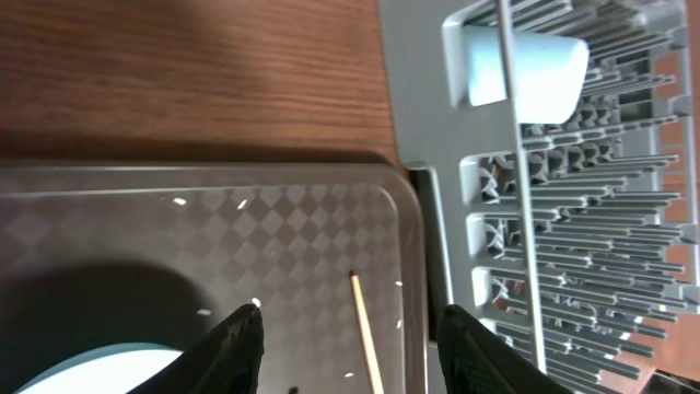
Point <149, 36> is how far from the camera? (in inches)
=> 7
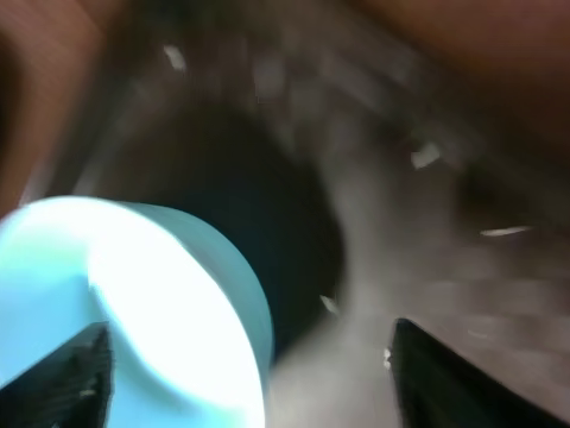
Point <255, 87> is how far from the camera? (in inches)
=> 6
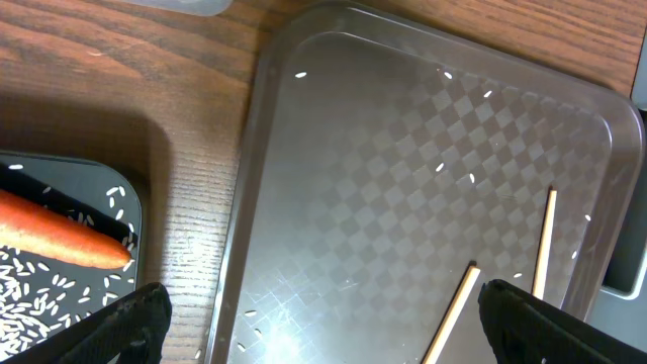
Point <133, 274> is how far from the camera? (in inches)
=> 8
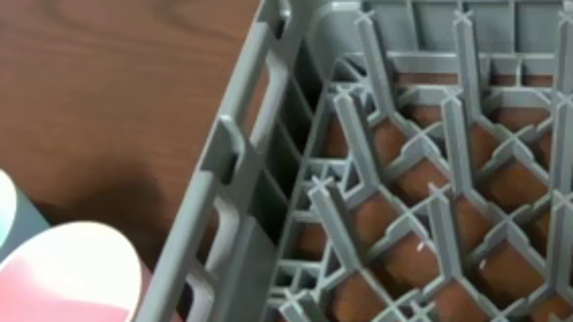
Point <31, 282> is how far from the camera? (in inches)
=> 13
